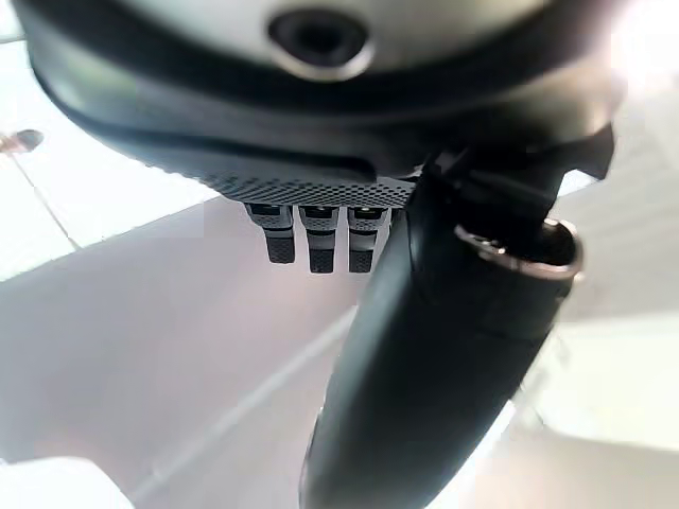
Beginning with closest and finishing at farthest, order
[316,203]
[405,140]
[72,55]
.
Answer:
1. [72,55]
2. [405,140]
3. [316,203]

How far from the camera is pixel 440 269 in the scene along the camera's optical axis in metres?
0.066

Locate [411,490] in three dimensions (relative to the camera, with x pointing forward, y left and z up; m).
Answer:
(0.079, -0.014, -0.055)

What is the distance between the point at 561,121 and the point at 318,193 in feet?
0.206

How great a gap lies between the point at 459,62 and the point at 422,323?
4.9cm

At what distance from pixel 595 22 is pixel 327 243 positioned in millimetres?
144

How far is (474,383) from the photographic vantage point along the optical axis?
69 millimetres

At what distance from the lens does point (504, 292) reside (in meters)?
0.062

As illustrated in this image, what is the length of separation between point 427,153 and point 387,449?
66mm

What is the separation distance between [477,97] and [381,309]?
46mm

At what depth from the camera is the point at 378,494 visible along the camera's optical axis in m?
0.080

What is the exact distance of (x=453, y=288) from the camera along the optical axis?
6.6 cm

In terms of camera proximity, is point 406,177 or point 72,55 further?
point 406,177

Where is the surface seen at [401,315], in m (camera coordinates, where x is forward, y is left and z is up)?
(0.072, -0.010, -0.011)

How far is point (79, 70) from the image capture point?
0.046 meters

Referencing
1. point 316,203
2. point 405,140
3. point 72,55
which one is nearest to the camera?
point 72,55

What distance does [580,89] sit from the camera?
49mm

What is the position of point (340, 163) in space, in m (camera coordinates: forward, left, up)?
(0.074, 0.003, 0.024)

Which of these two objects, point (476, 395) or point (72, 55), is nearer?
point (72, 55)

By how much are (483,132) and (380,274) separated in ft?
0.119

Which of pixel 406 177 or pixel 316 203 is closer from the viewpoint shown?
pixel 406 177

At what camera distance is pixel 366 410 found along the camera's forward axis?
0.072 metres

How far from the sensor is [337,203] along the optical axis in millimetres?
115
